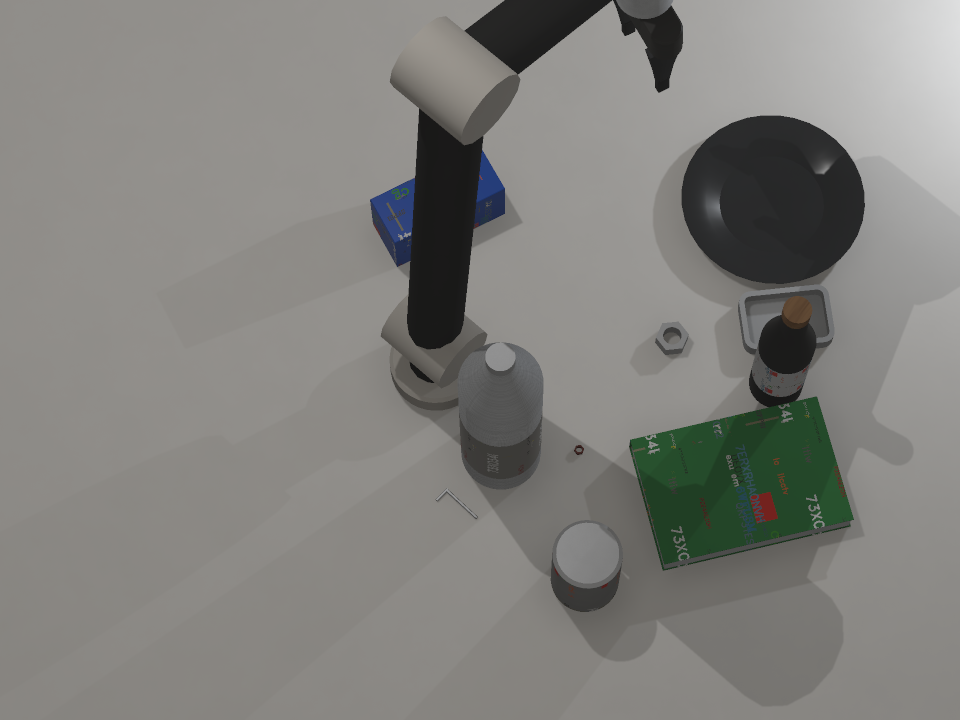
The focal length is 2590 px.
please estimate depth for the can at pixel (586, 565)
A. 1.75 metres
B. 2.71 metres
B

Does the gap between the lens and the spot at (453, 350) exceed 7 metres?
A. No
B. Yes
A

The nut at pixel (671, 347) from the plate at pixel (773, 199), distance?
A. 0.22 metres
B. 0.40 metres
A

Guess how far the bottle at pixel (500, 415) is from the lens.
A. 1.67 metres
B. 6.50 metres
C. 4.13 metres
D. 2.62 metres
D

